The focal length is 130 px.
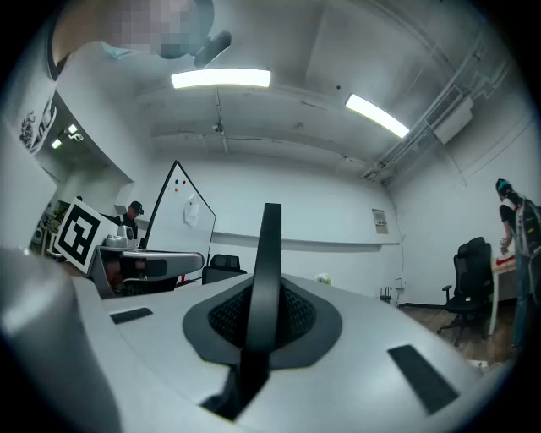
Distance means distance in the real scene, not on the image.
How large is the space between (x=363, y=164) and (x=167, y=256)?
10.677 ft

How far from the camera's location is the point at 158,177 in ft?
6.475

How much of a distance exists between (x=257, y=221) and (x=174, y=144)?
234.4 centimetres

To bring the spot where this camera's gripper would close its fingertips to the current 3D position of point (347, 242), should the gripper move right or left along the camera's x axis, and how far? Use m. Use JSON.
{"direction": "right", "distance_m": 1.349}

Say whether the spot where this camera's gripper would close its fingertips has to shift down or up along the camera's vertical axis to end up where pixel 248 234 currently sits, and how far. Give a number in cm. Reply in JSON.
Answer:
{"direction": "down", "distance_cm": 27.5}

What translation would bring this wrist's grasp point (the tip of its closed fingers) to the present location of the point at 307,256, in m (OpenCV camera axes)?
(0.620, 0.661, 1.822)

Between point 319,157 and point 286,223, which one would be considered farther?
point 319,157

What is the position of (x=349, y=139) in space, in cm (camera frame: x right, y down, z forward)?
(154.5, -140.0, 200.6)

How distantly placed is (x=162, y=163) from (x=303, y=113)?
9.398 ft

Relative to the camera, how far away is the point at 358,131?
181.4 cm

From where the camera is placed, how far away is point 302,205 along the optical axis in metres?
2.093

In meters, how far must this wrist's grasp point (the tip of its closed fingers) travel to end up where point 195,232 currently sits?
1.328

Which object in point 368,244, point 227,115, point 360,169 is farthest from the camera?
point 360,169

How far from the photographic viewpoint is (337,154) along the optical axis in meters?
2.070

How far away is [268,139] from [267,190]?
0.878 meters

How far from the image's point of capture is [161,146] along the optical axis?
2089 millimetres

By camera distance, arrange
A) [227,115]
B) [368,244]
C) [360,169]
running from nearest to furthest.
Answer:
[227,115]
[368,244]
[360,169]

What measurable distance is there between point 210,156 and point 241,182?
93.2 centimetres

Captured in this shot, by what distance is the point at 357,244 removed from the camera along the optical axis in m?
2.091

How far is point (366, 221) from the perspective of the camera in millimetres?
2129

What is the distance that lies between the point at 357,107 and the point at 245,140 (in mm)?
1812

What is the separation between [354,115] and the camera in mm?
1529

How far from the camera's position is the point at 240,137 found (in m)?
1.931

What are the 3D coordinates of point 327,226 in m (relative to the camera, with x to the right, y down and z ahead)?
(0.976, 0.236, 2.002)

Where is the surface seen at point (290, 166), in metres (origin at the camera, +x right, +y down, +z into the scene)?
(0.418, -0.897, 2.386)

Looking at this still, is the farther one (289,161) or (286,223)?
(289,161)

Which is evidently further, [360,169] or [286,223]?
[360,169]
